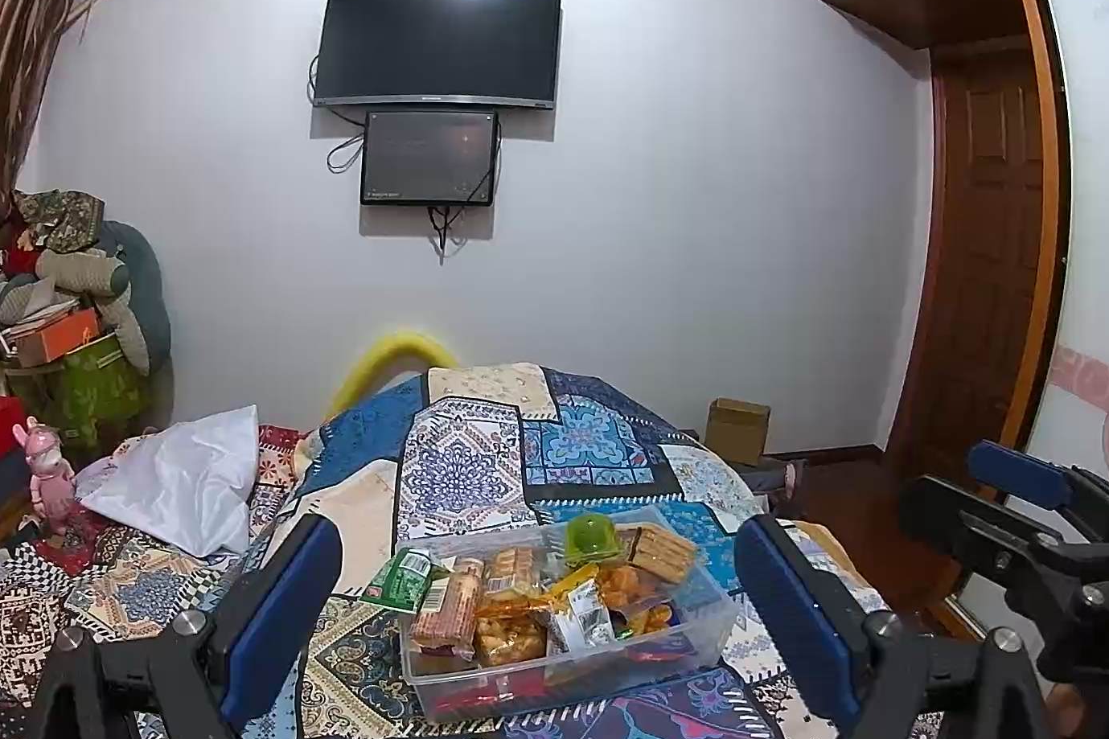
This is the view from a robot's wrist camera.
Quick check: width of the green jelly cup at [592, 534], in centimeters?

It's about 4.5 centimeters across.

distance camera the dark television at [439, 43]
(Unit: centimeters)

I'd say 119.3 centimeters.

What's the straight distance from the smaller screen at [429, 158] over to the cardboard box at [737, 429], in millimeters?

Around 1254 millimeters.

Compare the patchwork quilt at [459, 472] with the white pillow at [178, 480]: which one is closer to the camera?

Should be the patchwork quilt.

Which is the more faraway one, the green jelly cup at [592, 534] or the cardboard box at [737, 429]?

Probably the cardboard box.

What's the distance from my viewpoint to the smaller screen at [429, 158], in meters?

I'd say 1.302 meters.

